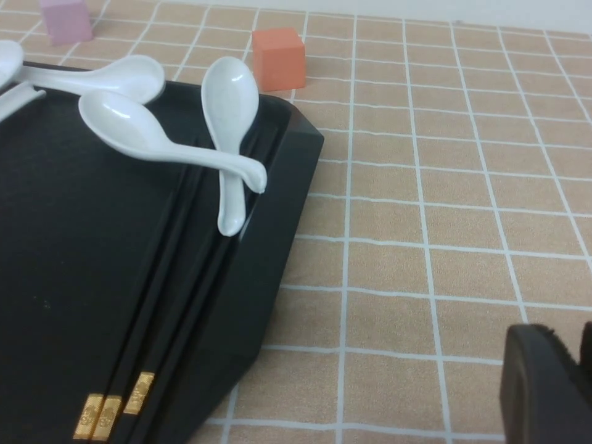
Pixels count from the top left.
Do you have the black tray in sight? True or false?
true
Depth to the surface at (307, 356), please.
269mm
